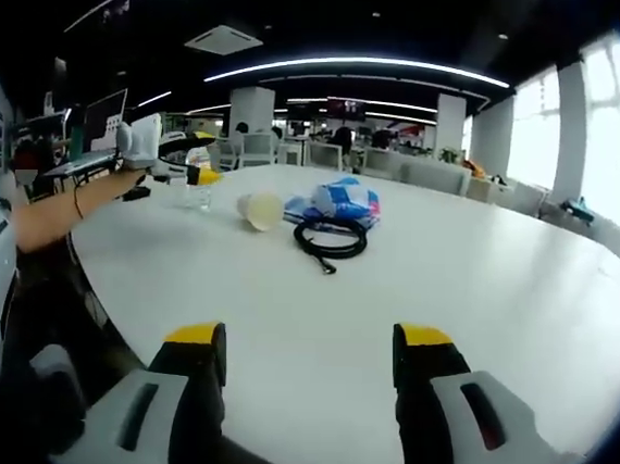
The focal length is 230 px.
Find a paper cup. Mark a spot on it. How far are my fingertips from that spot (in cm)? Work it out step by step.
Where the fingertips would meet: pixel (321, 318), depth ~ 12.8 cm
Paper cup: pixel (260, 209), depth ~ 43.3 cm
Ahead = object depth - fingertip depth = 43.3 - 12.8 = 30.5 cm
Right of the fingertips ~ -9.1 cm
Down from the fingertips ~ -8.5 cm
Total distance = sqrt(ahead**2 + right**2 + down**2) = sqrt(30.5**2 + (-9.1)**2 + (-8.5)**2) = 32.9 cm
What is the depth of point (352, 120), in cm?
488.5
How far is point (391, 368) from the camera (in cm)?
16.7
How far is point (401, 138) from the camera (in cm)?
501.8
